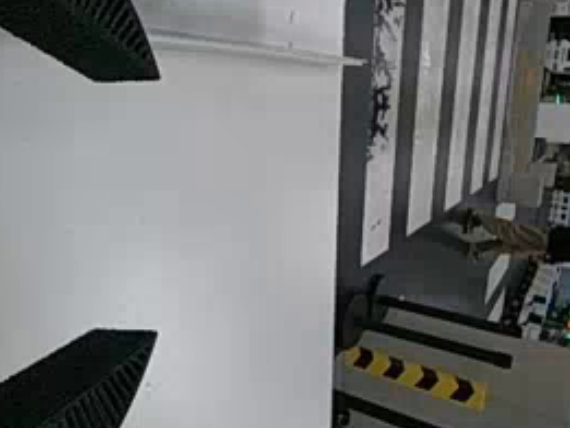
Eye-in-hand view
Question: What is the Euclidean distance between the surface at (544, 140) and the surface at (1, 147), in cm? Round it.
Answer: Straight line: 950 cm.

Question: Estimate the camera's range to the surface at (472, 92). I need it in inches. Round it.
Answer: 170 in, roughly.

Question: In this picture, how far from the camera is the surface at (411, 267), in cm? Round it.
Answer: Depth: 357 cm.

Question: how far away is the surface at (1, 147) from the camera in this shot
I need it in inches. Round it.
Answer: Approximately 14 in.

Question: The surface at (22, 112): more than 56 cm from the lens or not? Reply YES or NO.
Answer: NO

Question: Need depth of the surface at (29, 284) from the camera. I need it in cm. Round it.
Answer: Roughly 38 cm.

